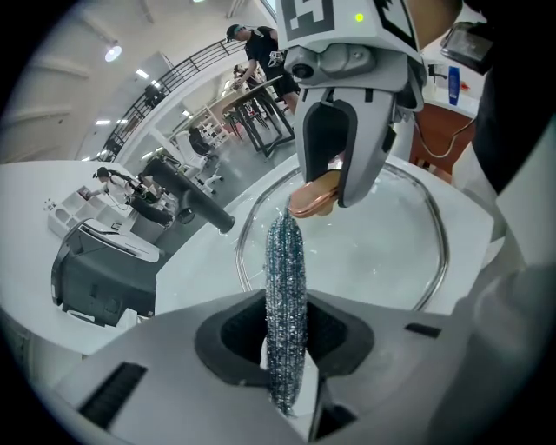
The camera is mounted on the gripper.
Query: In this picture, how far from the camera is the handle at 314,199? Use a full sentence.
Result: The range from the camera to the handle at 314,199 is 0.119 m.
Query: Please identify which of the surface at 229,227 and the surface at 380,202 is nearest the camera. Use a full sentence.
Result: Comparing how far the surface at 229,227 and the surface at 380,202 are from the camera, the nearer is the surface at 380,202.
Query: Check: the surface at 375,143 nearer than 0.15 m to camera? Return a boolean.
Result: True
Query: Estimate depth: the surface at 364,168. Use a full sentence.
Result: The distance from the camera to the surface at 364,168 is 0.083 m.
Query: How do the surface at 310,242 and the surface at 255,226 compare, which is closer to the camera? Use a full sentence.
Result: Looking at the surface at 310,242 and the surface at 255,226, the camera sits closer to the surface at 310,242.
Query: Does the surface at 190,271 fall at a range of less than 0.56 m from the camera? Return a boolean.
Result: True
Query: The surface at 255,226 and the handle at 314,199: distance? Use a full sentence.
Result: The distance of the surface at 255,226 from the handle at 314,199 is about 0.154 m.
